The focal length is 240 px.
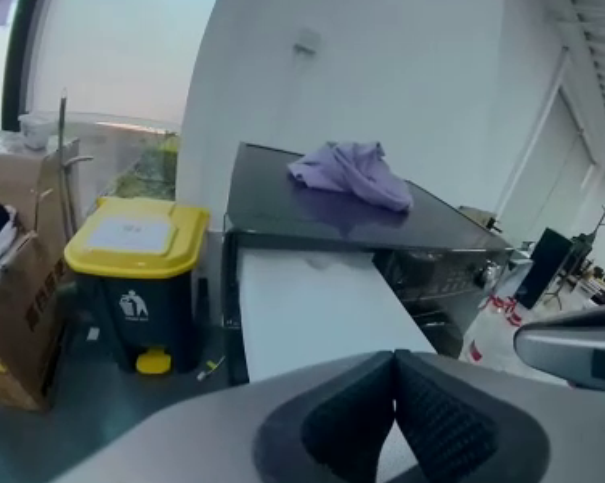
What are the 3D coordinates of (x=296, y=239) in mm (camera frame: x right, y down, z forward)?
(-7, -3, 279)

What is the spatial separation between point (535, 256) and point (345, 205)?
3022 mm

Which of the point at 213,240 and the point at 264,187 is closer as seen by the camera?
the point at 264,187

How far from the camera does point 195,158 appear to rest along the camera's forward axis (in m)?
0.92

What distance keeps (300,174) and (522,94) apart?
74.66 inches

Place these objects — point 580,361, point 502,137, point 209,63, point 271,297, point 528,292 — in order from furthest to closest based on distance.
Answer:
point 528,292
point 502,137
point 209,63
point 271,297
point 580,361

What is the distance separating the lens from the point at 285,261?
28.7 centimetres

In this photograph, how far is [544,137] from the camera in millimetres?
1572

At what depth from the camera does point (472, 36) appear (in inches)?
32.51

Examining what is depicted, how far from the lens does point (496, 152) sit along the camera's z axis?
4.292ft

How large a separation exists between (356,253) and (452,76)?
1.29m

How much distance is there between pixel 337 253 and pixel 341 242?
32 mm

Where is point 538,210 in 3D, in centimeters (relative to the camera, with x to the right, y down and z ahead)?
(316.3, -43.3, 225.3)

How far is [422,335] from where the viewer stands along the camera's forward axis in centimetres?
21.3

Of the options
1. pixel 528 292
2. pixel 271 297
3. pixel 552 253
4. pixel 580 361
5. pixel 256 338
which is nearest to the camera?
pixel 580 361

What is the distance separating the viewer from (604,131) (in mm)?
1464

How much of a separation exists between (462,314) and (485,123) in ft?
4.68

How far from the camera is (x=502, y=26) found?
79.1 cm

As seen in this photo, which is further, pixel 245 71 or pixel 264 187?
pixel 245 71

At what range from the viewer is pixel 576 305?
2.23 m

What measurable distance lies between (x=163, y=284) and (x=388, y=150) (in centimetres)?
107.9

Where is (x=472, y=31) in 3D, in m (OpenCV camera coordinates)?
(0.799, -1.152, 0.810)

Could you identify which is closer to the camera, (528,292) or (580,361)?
(580,361)
